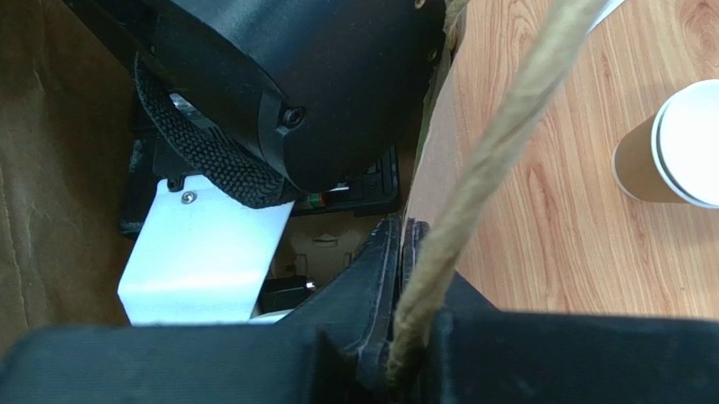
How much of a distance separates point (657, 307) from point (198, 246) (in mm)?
392

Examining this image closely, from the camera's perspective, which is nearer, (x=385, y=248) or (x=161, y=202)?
(x=385, y=248)

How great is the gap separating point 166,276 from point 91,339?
0.168 m

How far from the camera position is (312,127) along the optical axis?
0.112 meters

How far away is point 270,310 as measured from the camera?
191 millimetres

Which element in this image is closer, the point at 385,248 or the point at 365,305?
the point at 365,305

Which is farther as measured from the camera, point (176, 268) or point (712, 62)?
point (712, 62)

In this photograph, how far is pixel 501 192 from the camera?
43.5 cm

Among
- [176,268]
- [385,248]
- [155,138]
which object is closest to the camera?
[385,248]

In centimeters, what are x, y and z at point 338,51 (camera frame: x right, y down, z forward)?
(-0.4, -3.0, 10.1)

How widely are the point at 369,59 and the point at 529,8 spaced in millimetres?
399

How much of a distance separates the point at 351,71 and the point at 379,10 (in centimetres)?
1.4

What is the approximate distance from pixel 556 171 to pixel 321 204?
0.938ft

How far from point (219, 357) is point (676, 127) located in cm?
38.0

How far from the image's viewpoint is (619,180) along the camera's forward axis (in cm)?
43.1

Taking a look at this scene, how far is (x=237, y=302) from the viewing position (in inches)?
7.40

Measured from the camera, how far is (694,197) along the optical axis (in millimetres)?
330

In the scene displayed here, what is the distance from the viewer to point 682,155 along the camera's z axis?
13.07 inches

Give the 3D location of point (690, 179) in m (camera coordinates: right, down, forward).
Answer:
(0.223, -0.015, 0.330)

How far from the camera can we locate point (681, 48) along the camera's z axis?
444mm

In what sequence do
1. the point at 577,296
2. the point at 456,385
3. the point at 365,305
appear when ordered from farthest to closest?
the point at 577,296
the point at 365,305
the point at 456,385

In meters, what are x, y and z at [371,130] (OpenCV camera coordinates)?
(0.003, -0.018, 0.130)

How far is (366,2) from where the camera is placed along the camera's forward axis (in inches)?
3.84
